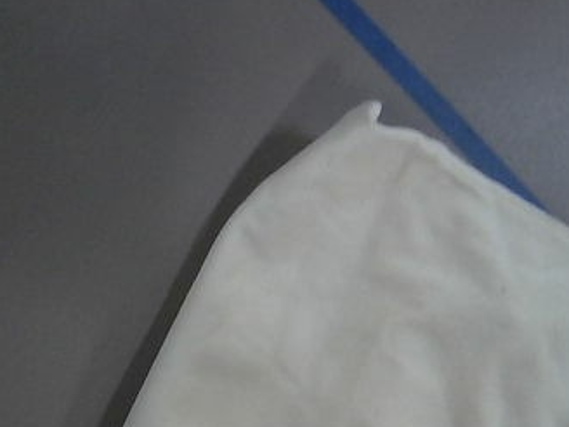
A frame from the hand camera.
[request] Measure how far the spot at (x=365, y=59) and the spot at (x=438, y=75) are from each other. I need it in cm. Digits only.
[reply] 3.0
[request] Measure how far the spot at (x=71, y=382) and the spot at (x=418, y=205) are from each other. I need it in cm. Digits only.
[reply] 12.8
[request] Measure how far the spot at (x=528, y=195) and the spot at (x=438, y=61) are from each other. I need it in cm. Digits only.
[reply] 6.2
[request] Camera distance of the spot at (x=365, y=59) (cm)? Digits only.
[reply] 29.0
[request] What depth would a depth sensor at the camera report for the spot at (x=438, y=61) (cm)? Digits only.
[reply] 30.1
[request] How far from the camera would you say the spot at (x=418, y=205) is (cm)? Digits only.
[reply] 27.8
